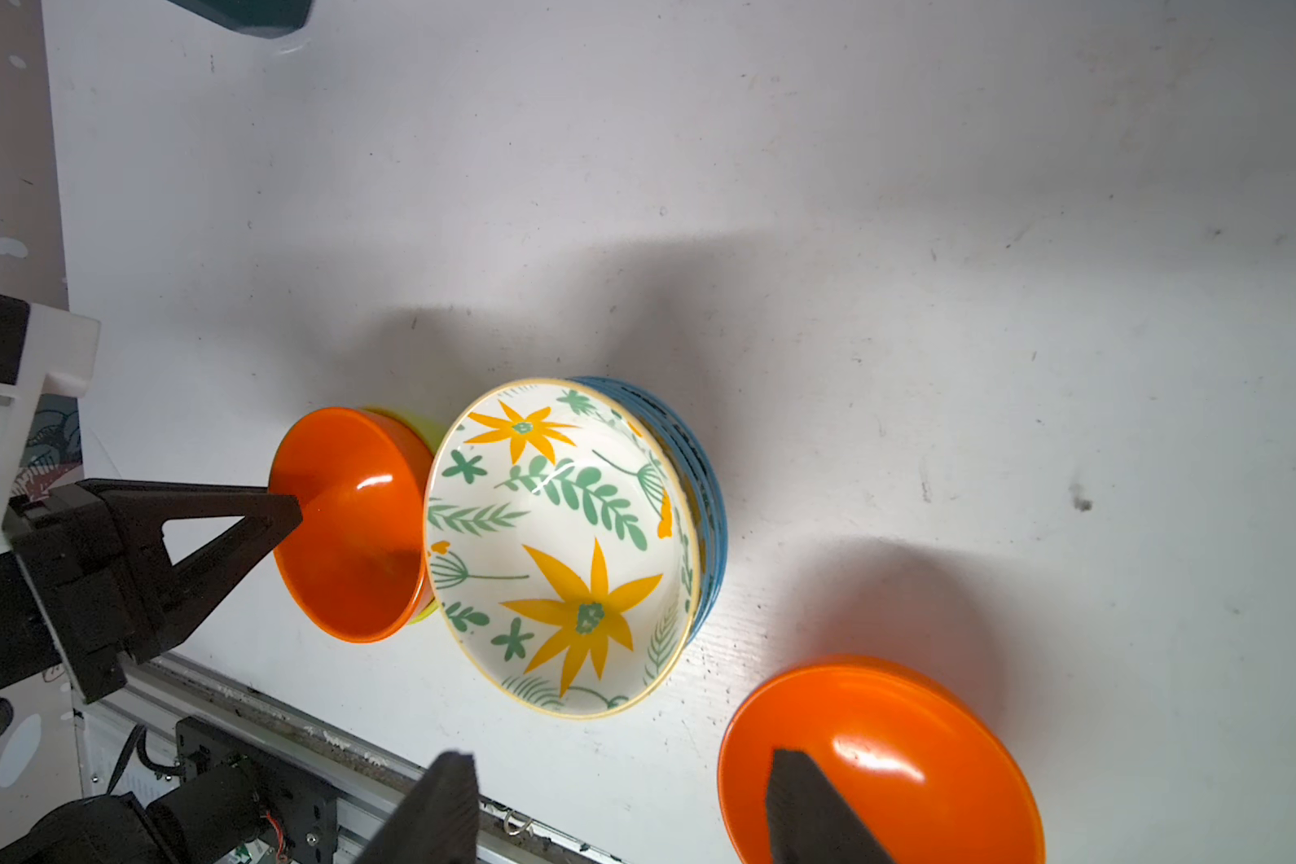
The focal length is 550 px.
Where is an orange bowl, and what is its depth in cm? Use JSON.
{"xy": [354, 462], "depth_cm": 30.9}
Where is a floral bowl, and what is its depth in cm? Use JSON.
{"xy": [555, 512], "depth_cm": 25.7}
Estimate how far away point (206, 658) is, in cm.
47.6
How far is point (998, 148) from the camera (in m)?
0.210
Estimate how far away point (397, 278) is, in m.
0.339
